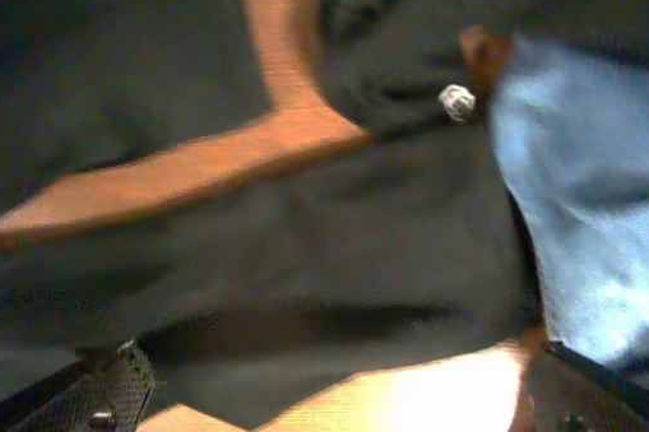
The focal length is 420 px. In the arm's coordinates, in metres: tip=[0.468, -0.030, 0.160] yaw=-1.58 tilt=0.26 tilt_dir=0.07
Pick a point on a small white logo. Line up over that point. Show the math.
Small white logo: at (458, 98)
Going straight down, the gripper lands at: (344, 224)
Error right in the picture: about 0.063 m
Error up in the picture: about 0.076 m
Picture right, in the arm's axes = (cos(yaw), sin(yaw)) = (cos(-1.58), sin(-1.58)) = (-0.009, -1.000)
Picture up, in the arm's axes = (-sin(yaw), cos(yaw)) = (1.000, -0.009)
Move = error right * picture right + error up * picture up = 0.063 * (-0.009, -1.000) + 0.076 * (1.000, -0.009) = (0.075, -0.064) m
Target = tip + move = (0.468, -0.030) + (0.075, -0.064) = (0.543, -0.094) m
Length of the move = sqrt(0.075^2 + (-0.064)^2) = 0.099 m
Lined up before moving (within 0.02 m)? 0.099 >= 0.02, so no
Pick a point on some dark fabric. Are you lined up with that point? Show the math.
Dark fabric: at (92, 73)
Going straight down, the gripper lands at: (344, 224)
Error right in the picture: about -0.152 m
Error up in the picture: about 0.091 m
Picture right, in the arm's axes = (cos(yaw), sin(yaw)) = (cos(-1.58), sin(-1.58)) = (-0.009, -1.000)
Picture up, in the arm's axes = (-sin(yaw), cos(yaw)) = (1.000, -0.009)
Move = error right * picture right + error up * picture up = -0.152 * (-0.009, -1.000) + 0.091 * (1.000, -0.009) = (0.092, 0.151) m
Target = tip + move = (0.468, -0.030) + (0.092, 0.151) = (0.560, 0.121) m
Length of the move = sqrt(0.092^2 + 0.151^2) = 0.177 m
Lined up (within 0.02 m)? 0.177 >= 0.02, so no
